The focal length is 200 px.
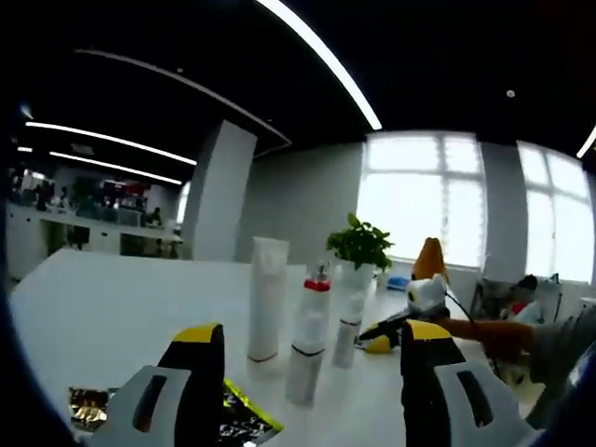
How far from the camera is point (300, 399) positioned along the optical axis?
17.2cm

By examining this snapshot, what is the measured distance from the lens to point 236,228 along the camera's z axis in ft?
9.305

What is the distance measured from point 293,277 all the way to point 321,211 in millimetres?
1895

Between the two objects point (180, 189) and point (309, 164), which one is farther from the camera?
point (180, 189)

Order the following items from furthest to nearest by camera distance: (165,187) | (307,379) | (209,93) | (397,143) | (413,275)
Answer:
(165,187)
(397,143)
(209,93)
(413,275)
(307,379)

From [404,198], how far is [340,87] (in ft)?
5.214

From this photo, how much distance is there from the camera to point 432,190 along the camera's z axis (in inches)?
78.18

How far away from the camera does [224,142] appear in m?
2.462

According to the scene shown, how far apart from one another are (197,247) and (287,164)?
2.014 metres

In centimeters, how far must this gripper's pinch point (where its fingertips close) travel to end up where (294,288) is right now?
66.2

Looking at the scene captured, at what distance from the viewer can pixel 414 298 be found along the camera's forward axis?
338 mm

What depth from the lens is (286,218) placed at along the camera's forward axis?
3.126m

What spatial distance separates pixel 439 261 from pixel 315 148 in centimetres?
257.1

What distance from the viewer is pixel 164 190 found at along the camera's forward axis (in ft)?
14.150

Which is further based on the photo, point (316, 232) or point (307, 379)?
point (316, 232)

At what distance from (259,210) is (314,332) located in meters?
3.496

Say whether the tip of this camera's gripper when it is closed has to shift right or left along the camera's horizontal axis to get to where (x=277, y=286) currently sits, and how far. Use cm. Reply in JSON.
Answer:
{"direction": "left", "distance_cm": 3.3}

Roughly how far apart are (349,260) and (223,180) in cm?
231.2

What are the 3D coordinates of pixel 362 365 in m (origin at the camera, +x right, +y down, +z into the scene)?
(0.091, 0.216, 0.267)

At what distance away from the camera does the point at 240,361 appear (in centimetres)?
23.5

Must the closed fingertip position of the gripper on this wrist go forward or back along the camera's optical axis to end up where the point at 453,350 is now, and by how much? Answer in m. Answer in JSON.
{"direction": "back", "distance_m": 0.066}

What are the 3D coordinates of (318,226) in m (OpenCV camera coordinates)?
(0.145, -0.116, 2.772)

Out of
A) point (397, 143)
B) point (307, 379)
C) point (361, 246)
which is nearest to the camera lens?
point (307, 379)

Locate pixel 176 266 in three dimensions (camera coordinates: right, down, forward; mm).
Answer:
(-544, 131, 682)

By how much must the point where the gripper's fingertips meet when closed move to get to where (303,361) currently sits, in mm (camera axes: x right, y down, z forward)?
(-2, 79, 48)

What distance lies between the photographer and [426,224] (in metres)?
2.005

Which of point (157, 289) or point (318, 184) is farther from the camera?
point (318, 184)
